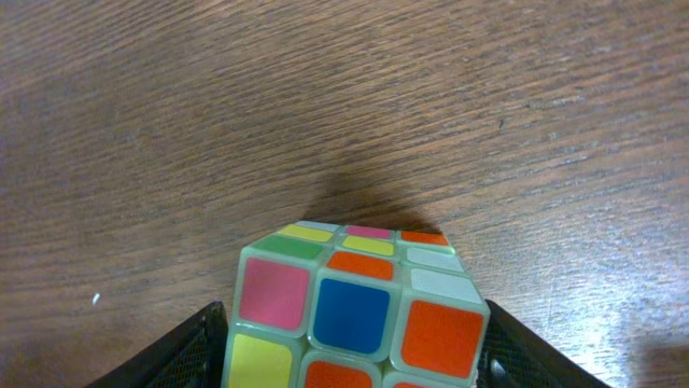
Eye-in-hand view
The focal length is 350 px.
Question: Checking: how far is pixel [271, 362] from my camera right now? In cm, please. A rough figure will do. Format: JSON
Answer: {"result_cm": 8}

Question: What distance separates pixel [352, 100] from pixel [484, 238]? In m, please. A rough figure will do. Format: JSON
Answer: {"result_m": 0.07}

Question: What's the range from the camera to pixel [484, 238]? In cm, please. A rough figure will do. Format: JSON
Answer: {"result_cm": 12}

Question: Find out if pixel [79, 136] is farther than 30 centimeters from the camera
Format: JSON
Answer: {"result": false}

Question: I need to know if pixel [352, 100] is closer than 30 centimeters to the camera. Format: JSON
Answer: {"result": true}

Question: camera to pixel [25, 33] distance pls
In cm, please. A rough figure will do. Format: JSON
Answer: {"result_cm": 15}

